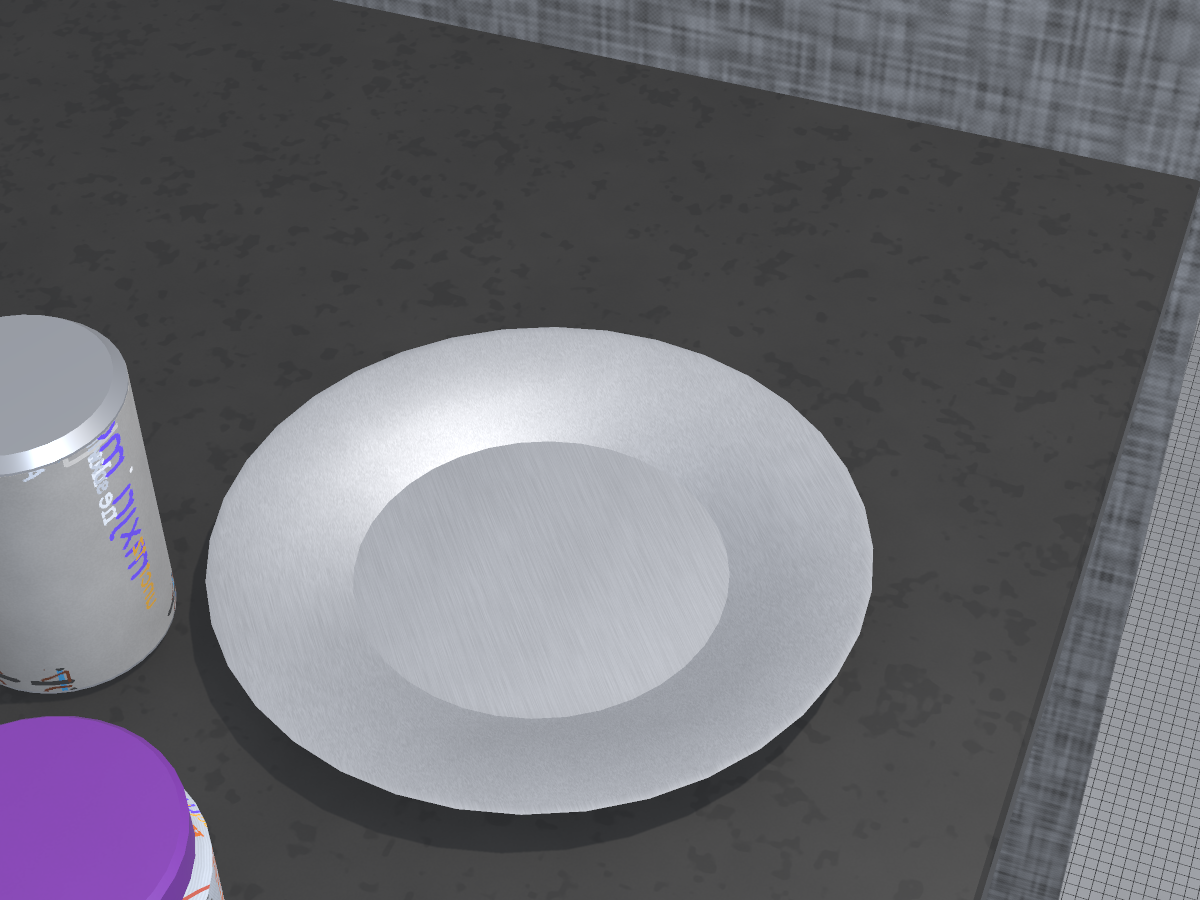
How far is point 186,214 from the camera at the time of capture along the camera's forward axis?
0.905 metres

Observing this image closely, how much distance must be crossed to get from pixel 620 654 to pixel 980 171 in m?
0.317

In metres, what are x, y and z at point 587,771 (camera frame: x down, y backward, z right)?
(0.101, -0.673, -0.004)

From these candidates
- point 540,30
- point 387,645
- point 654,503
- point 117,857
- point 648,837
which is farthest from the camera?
point 540,30

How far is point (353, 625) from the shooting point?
2.395 ft

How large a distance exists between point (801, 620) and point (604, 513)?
9.0 centimetres

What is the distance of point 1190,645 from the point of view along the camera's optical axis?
1.662m

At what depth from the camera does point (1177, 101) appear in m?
0.956

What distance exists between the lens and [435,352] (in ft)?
2.666

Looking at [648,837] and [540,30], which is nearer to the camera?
[648,837]

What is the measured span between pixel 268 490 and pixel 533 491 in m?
0.095

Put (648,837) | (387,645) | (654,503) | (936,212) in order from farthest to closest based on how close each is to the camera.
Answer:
(936,212)
(654,503)
(387,645)
(648,837)

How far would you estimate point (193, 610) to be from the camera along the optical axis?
74.3 centimetres

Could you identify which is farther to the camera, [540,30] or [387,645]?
[540,30]

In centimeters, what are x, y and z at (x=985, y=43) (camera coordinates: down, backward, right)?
(-18.5, -97.3, 17.6)

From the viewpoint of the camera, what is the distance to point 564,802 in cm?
66.0

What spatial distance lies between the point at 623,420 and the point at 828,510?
0.298 feet

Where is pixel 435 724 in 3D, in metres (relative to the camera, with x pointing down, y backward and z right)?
(0.089, -0.694, -0.054)

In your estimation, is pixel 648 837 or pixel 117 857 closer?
pixel 117 857

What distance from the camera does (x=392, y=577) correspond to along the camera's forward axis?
0.747 metres

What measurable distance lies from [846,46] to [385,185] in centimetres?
23.7

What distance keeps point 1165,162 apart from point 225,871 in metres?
0.557

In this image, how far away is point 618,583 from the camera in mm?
744
